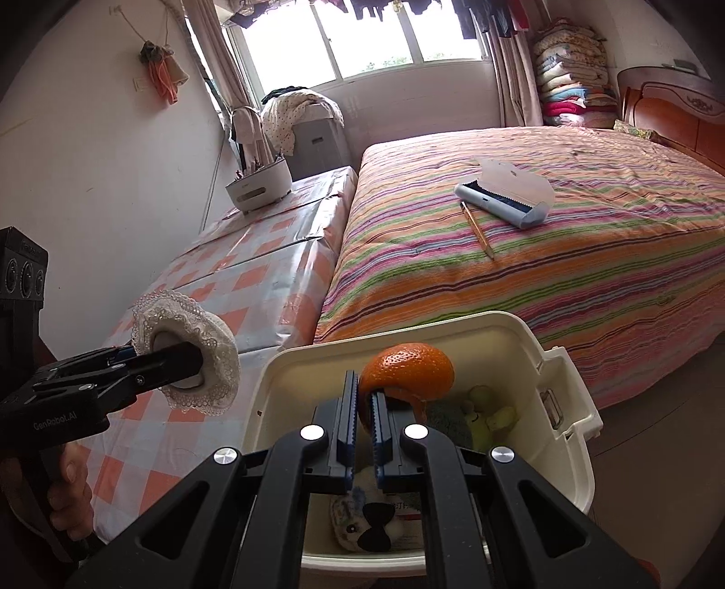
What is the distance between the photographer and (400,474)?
0.066 metres

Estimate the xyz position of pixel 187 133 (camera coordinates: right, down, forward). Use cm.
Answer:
(-89.9, -89.6, 101.0)

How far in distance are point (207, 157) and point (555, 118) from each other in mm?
2682

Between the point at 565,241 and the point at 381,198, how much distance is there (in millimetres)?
351

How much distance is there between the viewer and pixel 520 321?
0.610ft

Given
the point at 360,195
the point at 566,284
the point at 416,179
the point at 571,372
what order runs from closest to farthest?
the point at 571,372 → the point at 566,284 → the point at 416,179 → the point at 360,195

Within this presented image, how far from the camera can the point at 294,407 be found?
0.238 meters

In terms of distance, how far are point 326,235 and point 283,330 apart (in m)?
0.240

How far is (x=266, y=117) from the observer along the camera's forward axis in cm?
167.4

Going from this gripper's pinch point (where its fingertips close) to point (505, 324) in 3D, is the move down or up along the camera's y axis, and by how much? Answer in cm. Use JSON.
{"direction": "up", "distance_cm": 2.4}

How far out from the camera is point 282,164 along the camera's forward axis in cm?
77.3

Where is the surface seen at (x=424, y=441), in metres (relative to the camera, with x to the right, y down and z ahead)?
(0.018, 0.039, 0.073)

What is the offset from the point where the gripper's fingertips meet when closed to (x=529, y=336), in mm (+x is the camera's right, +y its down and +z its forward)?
(119, -16, 46)

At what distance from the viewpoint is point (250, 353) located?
0.261 meters

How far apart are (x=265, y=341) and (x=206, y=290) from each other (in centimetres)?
24.4

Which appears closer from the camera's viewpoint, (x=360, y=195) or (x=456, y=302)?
(x=456, y=302)

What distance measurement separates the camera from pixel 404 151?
36.03 inches

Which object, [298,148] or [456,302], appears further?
[298,148]

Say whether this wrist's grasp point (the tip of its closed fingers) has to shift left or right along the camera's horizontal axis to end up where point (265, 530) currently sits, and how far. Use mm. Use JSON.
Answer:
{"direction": "left", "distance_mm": 21}

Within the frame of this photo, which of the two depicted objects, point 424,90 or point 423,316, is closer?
point 423,316

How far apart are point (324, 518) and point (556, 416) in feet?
0.793

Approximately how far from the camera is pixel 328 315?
327mm

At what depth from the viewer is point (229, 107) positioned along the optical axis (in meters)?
1.284

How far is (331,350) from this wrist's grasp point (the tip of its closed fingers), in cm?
9.9

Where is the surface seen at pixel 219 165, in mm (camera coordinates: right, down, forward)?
(-822, -818, 1293)

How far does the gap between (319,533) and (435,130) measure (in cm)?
287.5

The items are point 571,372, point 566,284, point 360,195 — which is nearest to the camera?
point 571,372
